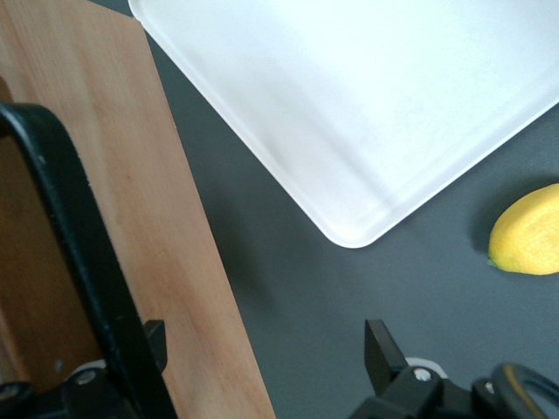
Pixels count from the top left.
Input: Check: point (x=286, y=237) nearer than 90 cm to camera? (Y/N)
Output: Y
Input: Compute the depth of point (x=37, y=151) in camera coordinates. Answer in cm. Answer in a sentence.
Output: Point (x=37, y=151) is at a depth of 8.7 cm.
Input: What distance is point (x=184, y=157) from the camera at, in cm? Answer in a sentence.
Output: The camera is separated from point (x=184, y=157) by 21.6 cm.
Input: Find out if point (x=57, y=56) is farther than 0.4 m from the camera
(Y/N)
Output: N
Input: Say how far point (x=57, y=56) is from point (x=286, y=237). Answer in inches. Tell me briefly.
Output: Straight-line distance, point (x=57, y=56) to point (x=286, y=237): 10.6 in.
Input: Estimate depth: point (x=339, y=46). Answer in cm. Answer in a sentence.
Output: In camera coordinates, point (x=339, y=46) has a depth of 30.4 cm.
